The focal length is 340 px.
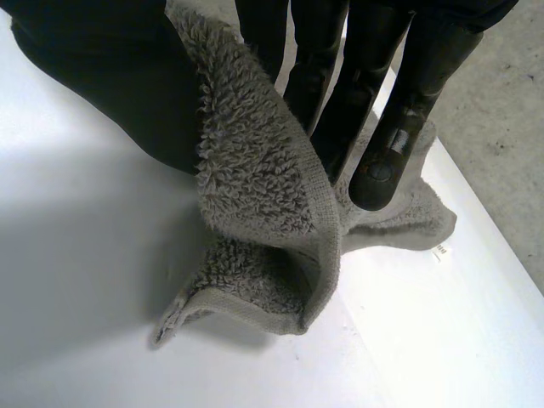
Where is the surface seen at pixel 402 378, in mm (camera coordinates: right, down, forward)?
(86, 114, 213)

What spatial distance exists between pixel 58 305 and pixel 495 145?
2.257 feet

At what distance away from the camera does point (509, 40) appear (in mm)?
565

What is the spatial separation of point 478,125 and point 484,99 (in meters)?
0.05

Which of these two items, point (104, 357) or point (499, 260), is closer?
point (104, 357)

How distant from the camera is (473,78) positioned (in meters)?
0.60

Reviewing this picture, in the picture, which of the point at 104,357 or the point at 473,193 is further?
the point at 473,193

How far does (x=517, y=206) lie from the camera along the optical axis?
1.915 ft

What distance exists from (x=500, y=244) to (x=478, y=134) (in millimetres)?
206

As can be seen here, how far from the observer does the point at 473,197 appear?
60.0 cm

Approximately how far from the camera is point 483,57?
59.2 centimetres

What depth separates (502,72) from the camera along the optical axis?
576 mm

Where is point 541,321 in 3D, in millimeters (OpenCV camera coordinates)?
(381, 169, 464)

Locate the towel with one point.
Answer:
(254,187)

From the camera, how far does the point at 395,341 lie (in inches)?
8.89

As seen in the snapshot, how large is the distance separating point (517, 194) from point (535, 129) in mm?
112

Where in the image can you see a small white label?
(439, 251)

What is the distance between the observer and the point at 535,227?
0.57 meters
